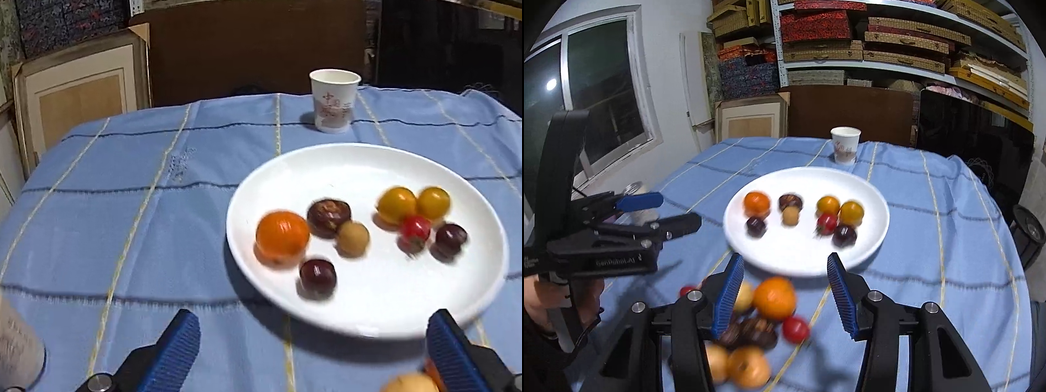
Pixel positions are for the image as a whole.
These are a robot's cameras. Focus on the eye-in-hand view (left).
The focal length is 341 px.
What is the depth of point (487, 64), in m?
1.192
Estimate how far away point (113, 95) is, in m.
1.051
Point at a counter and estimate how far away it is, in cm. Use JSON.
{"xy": [141, 249], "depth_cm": 30.4}
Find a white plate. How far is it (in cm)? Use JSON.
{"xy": [373, 310], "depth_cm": 25.8}
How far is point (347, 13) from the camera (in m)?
1.105
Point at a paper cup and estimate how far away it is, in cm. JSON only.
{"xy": [334, 101], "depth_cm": 45.7}
